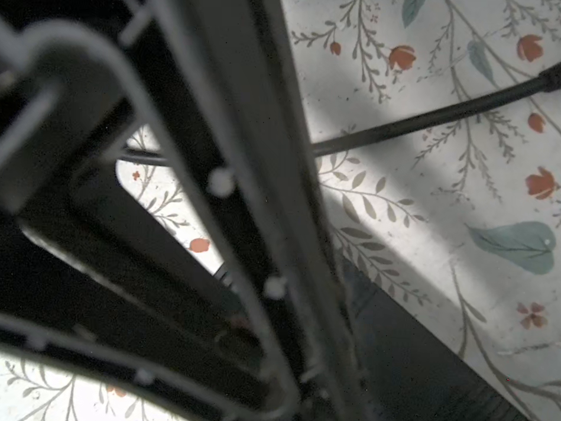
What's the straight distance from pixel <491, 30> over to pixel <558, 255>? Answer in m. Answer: 0.095 metres
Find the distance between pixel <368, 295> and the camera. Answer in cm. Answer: 14.1 centimetres
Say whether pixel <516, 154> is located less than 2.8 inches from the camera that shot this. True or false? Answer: False
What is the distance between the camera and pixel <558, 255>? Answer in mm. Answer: 153 millimetres
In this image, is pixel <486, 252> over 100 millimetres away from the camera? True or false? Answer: True
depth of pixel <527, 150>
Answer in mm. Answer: 162 millimetres
